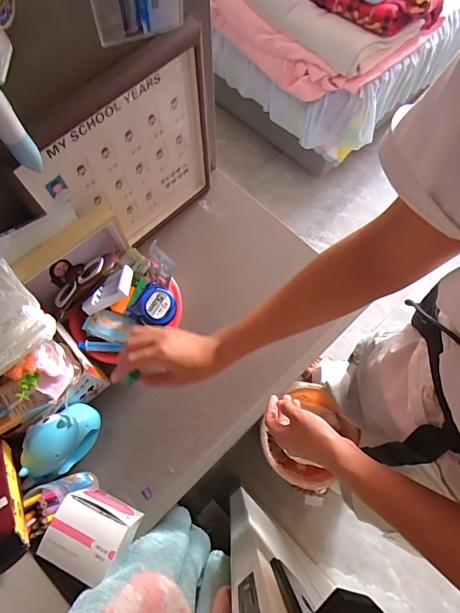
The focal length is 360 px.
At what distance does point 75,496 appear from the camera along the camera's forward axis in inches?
15.14

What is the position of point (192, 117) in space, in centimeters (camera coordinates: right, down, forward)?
(-5.8, -28.4, 56.1)

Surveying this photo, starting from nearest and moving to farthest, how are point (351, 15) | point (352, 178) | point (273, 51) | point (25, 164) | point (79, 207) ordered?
point (25, 164) → point (79, 207) → point (351, 15) → point (273, 51) → point (352, 178)

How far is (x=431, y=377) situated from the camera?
0.405m

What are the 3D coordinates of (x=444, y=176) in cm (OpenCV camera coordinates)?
(14.3, -8.6, 25.4)

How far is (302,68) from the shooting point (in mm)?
1070

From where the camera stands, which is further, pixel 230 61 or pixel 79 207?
pixel 230 61

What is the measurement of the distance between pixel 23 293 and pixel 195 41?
377 mm

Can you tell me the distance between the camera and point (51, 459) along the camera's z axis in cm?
41.7

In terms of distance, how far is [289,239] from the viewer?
67.8cm

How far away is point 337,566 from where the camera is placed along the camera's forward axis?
101.0 centimetres

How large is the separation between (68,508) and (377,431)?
45.1 cm

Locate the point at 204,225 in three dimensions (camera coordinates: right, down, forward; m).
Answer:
(-0.050, -0.149, 0.683)

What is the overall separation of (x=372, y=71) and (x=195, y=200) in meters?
0.736

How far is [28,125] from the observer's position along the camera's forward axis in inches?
15.62

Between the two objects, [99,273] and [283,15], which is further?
[283,15]

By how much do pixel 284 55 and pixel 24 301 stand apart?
1039 millimetres

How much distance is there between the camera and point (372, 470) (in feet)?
1.231

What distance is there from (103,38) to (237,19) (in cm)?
100.7

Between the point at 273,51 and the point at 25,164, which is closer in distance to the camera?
the point at 25,164

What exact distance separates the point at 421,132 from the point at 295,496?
43.70 inches

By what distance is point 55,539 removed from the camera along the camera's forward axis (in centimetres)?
36.3

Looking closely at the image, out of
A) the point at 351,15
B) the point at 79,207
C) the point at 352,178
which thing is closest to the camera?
the point at 79,207
